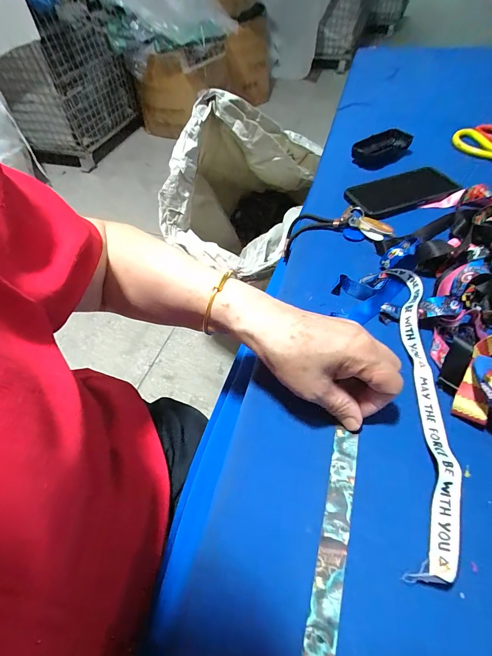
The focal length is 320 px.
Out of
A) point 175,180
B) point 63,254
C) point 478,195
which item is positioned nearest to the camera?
point 63,254

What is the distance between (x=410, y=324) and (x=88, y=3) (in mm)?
2761

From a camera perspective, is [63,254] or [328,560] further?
[63,254]

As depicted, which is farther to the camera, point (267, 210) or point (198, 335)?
point (267, 210)

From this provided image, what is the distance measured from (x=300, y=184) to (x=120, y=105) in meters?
2.086

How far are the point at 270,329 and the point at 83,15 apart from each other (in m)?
2.789

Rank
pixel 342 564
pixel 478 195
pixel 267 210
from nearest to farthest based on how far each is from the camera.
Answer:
pixel 342 564
pixel 478 195
pixel 267 210

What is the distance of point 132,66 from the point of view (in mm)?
2002

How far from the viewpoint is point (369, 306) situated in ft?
1.180

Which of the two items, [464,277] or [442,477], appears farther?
[464,277]

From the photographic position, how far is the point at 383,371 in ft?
0.795

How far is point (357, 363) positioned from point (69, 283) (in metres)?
0.271

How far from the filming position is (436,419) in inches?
11.17

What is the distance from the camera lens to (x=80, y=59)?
1937 millimetres

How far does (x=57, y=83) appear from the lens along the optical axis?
1.819 m

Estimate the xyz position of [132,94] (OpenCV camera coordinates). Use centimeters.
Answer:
(-81.9, -168.0, 227.3)

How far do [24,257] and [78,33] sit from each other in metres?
2.620

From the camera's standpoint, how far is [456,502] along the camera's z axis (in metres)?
0.240

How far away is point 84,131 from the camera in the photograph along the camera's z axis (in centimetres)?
204.8

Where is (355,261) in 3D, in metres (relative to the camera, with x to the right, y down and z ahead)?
(0.151, -0.091, 0.432)

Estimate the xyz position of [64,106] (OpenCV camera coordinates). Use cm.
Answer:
(-109.4, -133.1, 189.8)

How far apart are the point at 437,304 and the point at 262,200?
1.247m

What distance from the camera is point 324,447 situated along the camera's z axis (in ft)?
0.908
